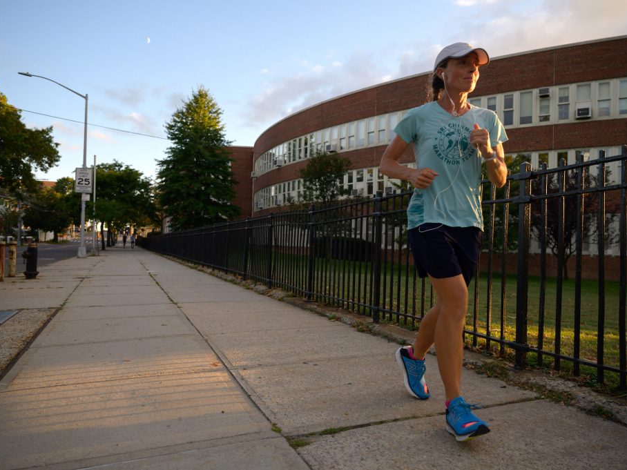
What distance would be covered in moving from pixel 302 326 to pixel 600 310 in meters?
3.16

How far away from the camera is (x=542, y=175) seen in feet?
11.3

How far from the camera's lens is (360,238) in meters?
6.04

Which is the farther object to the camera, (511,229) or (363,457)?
(511,229)

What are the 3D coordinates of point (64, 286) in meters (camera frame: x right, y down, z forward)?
(-4.89, 1.00, 9.70)

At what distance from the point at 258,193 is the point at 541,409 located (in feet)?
143

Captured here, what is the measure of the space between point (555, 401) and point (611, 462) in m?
0.77

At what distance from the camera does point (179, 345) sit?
175 inches

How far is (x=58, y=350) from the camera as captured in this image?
13.9ft

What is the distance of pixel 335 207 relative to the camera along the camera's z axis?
6482 mm

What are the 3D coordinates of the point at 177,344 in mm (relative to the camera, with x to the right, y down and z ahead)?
(-1254, 1004, 4512)

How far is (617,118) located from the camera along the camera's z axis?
21281 millimetres

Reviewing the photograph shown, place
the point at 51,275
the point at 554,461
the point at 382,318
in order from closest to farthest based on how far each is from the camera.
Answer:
the point at 554,461
the point at 382,318
the point at 51,275

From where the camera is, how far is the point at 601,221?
302 cm

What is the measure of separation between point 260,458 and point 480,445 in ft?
3.43

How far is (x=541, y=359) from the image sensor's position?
3447mm

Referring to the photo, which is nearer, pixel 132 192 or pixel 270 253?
pixel 270 253

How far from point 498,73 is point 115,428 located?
988 inches

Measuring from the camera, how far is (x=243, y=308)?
6787 mm

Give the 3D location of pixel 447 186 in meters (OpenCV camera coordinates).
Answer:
(0.70, -0.25, 2.52)

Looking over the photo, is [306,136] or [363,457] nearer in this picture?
[363,457]

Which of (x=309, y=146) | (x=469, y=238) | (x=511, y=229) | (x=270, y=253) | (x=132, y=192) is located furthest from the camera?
(x=132, y=192)

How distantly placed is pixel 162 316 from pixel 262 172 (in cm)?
3824
